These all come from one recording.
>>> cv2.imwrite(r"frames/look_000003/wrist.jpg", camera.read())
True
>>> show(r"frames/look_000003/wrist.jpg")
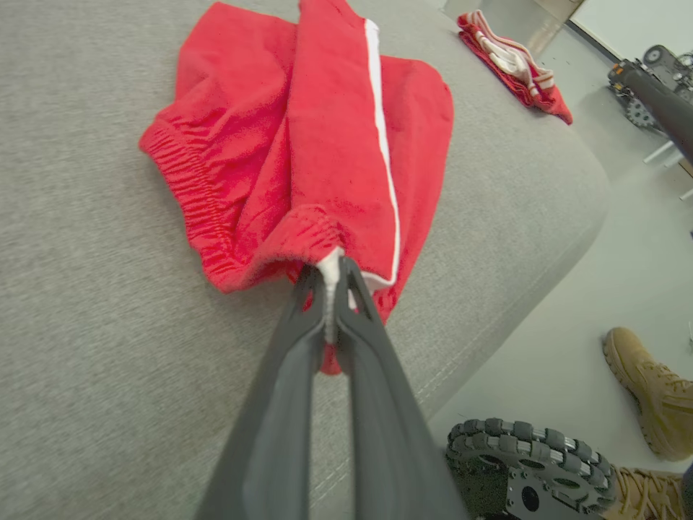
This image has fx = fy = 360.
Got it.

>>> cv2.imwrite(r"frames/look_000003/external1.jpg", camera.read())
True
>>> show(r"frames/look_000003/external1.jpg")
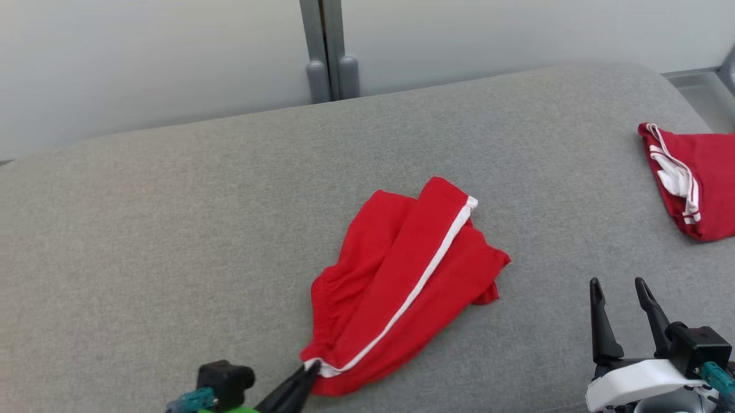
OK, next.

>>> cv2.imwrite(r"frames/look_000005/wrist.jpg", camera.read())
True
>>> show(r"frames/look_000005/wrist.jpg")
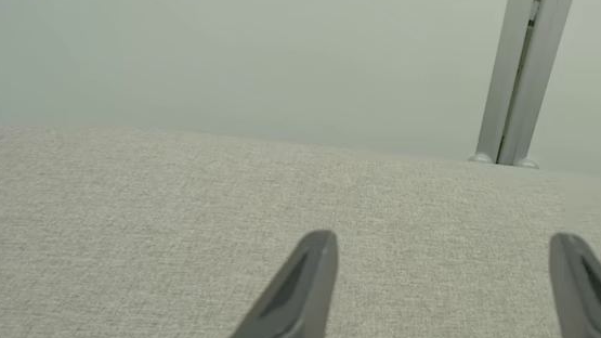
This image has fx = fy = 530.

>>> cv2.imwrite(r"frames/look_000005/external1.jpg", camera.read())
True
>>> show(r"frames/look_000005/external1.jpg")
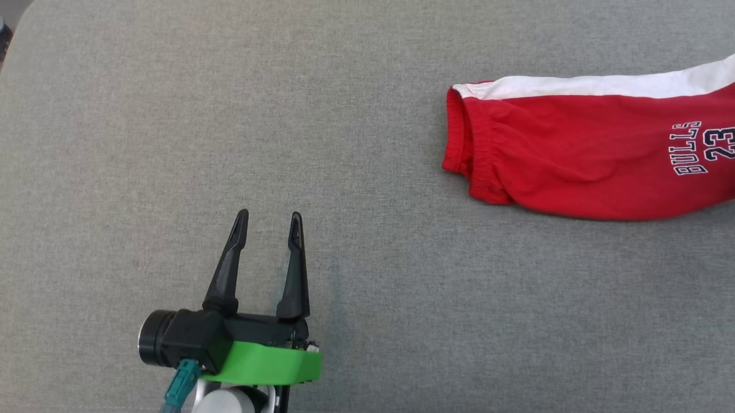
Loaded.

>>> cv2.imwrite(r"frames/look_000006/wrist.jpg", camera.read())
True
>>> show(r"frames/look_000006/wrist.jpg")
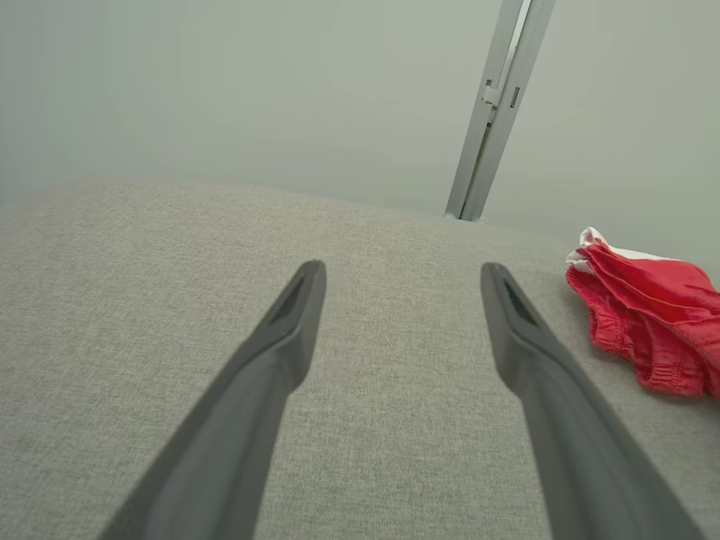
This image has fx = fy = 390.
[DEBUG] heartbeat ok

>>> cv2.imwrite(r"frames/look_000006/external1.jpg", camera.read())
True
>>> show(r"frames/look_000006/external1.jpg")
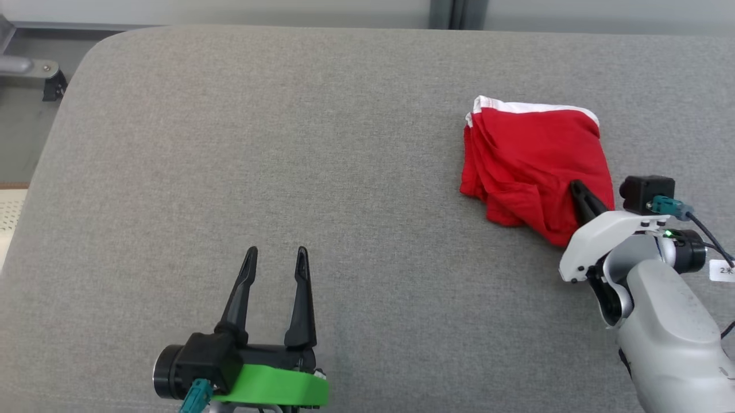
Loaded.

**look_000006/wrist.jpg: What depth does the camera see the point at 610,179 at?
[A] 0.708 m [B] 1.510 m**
A

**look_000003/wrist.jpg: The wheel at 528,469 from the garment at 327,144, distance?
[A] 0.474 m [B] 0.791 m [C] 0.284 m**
A

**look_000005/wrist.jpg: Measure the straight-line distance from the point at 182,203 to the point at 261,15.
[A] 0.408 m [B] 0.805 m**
A

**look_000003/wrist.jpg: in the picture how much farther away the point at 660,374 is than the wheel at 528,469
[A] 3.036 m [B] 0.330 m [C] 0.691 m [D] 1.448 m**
B

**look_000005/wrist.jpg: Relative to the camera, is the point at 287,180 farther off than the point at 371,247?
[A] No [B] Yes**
B

